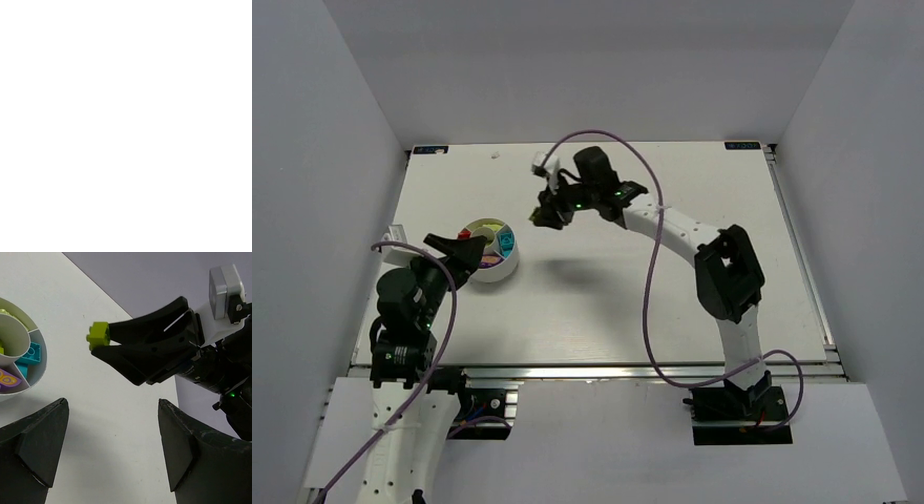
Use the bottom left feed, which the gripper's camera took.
<question>Which sits in front relative to the camera, the point at (208, 387) or the point at (241, 336)?</question>
<answer>The point at (241, 336)</answer>
<question>Which is nearer to the camera, would you say: the point at (119, 319) or the point at (92, 488)?</question>
<answer>The point at (92, 488)</answer>
<question>I'm wondering how far the point at (32, 327) is from the point at (119, 319). I need it in m. A rough figure will do.</question>
<answer>0.46m</answer>
<question>Which is closer: the point at (32, 327), the point at (159, 346)?</question>
<answer>The point at (159, 346)</answer>
<question>How far is the point at (113, 289) from where the picture was taken? I need it in m. A rough figure will do.</question>
<answer>0.72m</answer>
